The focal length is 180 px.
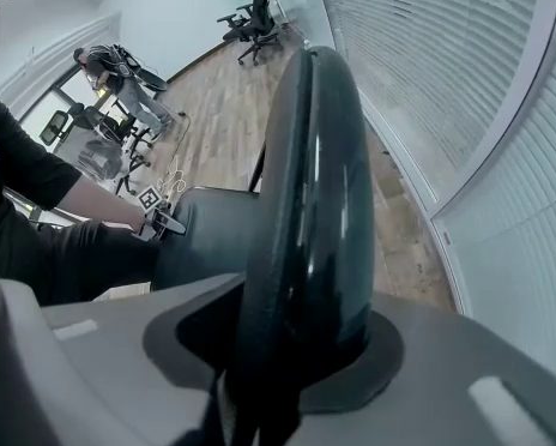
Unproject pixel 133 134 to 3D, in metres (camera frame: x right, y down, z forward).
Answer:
(-2.214, -1.236, 2.101)

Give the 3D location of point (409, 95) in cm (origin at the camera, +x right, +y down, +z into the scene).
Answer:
(49.3, -45.0, 47.2)

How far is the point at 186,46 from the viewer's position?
2396 mm

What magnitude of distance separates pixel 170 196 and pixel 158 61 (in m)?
3.725

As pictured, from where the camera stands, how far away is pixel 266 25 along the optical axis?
1364 millimetres

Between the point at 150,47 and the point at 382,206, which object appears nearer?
the point at 382,206

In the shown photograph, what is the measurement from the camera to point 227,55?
235.1 centimetres

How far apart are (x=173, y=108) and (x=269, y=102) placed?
6.617ft

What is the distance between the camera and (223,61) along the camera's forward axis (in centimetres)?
226.9

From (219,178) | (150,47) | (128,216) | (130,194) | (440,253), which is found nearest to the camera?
(128,216)

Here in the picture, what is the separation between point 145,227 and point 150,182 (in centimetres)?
169.4

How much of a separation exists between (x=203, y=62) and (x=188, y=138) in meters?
2.739

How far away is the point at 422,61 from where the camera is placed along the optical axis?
1.034 feet

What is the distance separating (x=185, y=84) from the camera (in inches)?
102.48

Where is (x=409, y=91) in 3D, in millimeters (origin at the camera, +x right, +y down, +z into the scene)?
(488, -458, 462)

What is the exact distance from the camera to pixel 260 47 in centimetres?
168.2

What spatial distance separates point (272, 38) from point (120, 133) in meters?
2.613

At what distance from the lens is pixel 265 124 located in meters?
1.280

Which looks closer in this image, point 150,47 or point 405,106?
point 405,106

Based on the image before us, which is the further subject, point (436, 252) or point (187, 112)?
point (187, 112)

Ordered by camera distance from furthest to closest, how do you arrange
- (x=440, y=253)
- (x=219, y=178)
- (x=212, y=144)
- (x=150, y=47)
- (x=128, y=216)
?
(x=150, y=47) → (x=212, y=144) → (x=219, y=178) → (x=440, y=253) → (x=128, y=216)

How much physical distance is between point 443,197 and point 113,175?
272.9cm

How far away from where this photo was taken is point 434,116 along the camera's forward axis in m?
0.405
